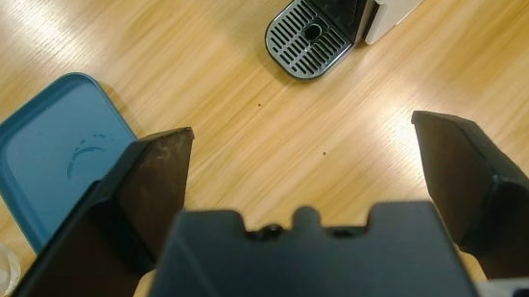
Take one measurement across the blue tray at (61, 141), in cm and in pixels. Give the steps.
Physical size ~ 17.4 cm
Edge pixels: (5, 200), (115, 109)
Size in the image = sqrt((115 - 5)**2 + (200 - 109)**2) = 143 px
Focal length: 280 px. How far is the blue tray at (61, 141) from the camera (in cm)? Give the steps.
Depth = focal length * physical size / size in the image = 280 * 17.4 / 143 = 34.1 cm
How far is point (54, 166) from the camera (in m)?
0.34
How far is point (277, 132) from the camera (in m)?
0.34
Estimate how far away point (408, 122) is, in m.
0.34
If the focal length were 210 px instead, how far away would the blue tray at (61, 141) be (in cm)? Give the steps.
Depth = focal length * physical size / size in the image = 210 * 17.4 / 143 = 25.6 cm
